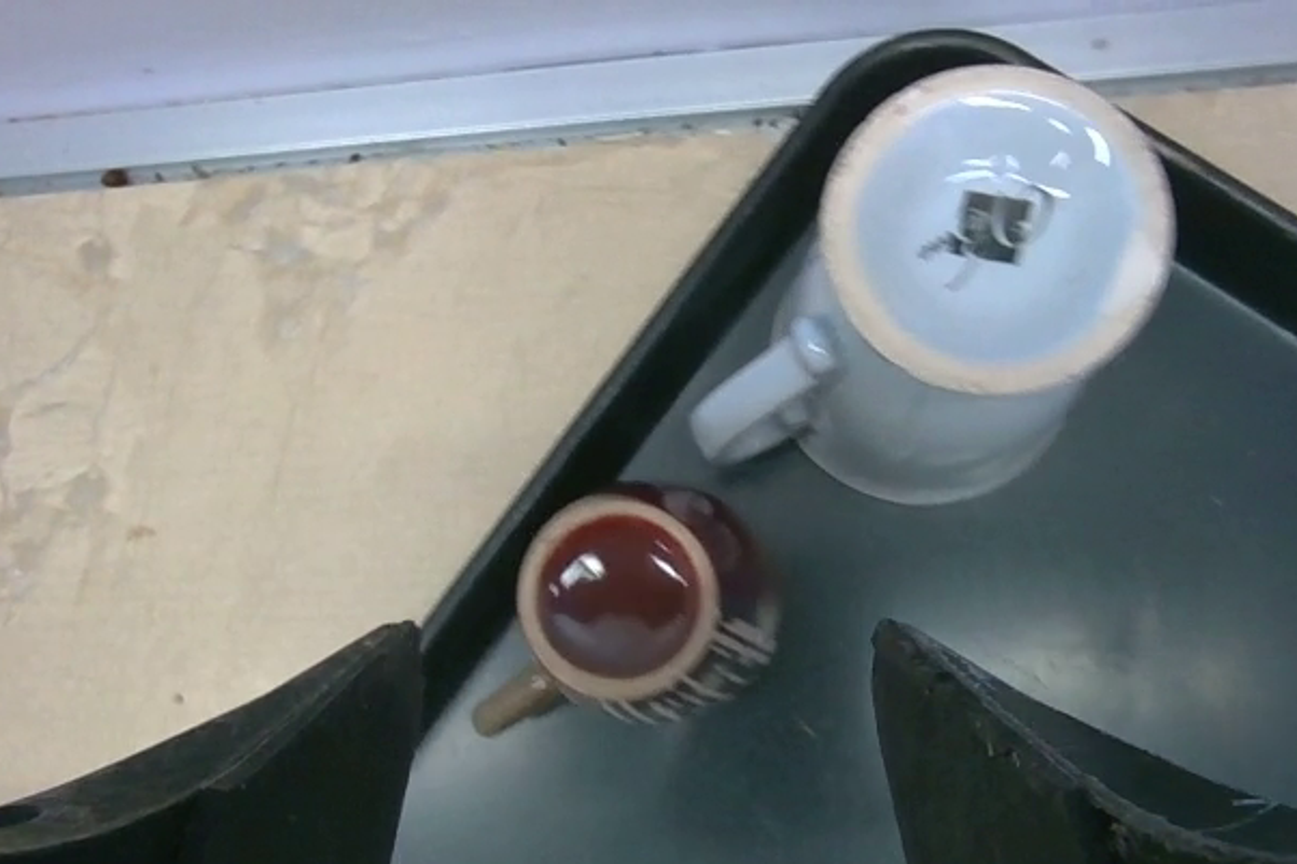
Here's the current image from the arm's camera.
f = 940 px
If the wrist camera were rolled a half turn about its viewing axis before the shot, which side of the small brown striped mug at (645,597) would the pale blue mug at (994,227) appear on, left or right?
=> left
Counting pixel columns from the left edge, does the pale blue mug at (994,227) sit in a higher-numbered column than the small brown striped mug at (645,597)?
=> yes
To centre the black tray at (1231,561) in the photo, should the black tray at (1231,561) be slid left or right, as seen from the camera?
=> left
